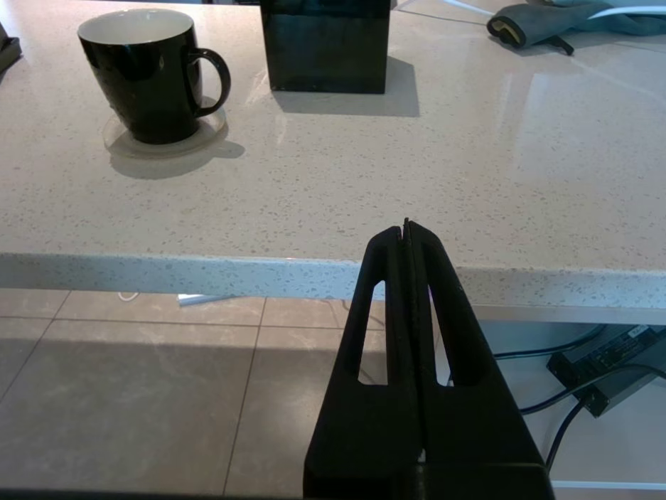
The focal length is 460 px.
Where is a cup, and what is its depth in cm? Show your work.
Location: (144, 55)
Edges: (105, 95), (198, 47)
Apparent size = √((198 - 105)² + (95 - 47)²) = 105 px
Real size ≈ 8.9 cm
Distance from the camera = focal length × real size / apparent size = 460 × 8.9 / 105 = 39.0 cm
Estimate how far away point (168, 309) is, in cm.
140.2
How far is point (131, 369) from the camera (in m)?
1.264
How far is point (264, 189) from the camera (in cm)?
36.4
